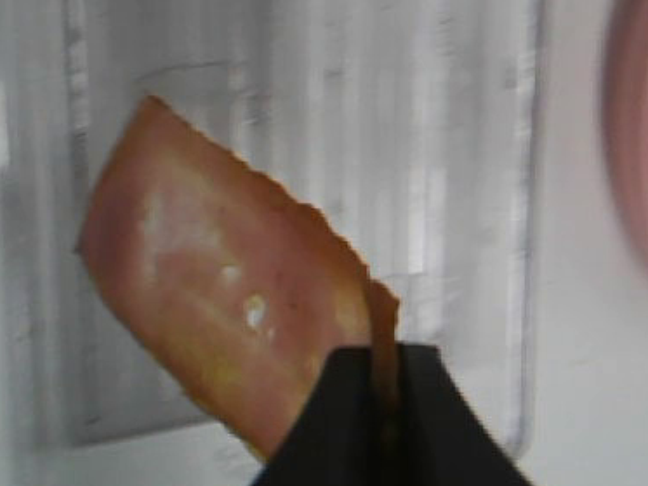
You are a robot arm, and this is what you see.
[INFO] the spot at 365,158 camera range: 10.4 in
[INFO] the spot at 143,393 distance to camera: 10.2 in
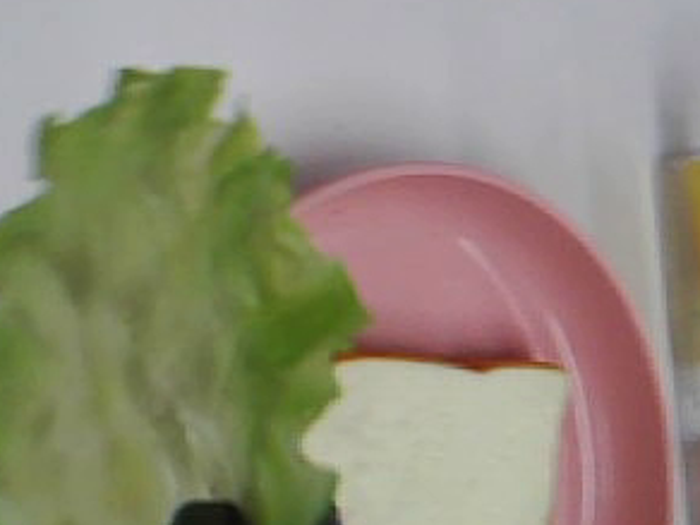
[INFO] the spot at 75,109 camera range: 11.8 in
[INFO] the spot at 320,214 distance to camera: 12.8 in
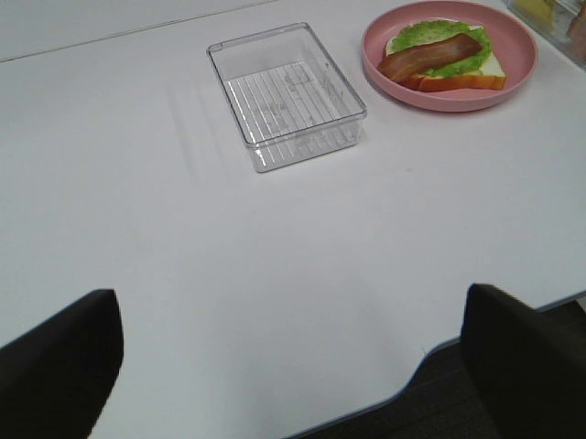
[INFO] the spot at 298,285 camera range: 15.8 in
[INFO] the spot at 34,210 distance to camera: 18.5 in
